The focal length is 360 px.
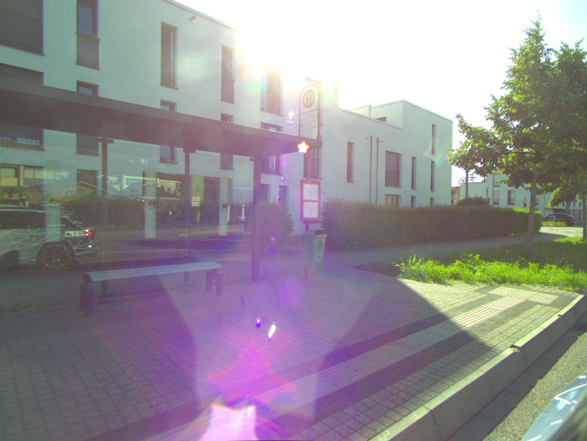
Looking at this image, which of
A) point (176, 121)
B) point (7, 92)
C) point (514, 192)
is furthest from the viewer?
point (514, 192)

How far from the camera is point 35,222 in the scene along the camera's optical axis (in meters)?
6.57

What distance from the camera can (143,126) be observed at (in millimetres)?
4381

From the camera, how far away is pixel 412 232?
51.3 feet

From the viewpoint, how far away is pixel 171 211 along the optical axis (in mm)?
8314

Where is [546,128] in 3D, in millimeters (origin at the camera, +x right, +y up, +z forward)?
(7104, 2487, 10658)

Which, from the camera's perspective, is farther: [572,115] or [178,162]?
[178,162]

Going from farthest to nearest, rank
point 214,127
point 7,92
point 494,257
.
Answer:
point 494,257 → point 214,127 → point 7,92

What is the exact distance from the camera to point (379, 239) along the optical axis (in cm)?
1375

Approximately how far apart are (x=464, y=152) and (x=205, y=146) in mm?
9749

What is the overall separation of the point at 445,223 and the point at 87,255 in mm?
14857

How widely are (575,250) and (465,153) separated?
5.44m

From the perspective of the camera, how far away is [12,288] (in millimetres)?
5324

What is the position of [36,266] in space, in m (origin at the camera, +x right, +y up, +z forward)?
(-4.98, -0.86, 6.79)

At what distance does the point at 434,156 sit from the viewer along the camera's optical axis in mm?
29652

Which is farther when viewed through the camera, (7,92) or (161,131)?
(161,131)

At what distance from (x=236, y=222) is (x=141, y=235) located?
2.53 metres

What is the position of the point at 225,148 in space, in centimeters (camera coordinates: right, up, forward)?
(-113, 114, 597)

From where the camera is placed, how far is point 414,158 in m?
27.4

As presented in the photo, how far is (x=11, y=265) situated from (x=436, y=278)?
818 centimetres

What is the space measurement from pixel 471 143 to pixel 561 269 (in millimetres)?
5421

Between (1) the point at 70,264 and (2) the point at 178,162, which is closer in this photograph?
(1) the point at 70,264

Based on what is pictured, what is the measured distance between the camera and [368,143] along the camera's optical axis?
76.4 feet
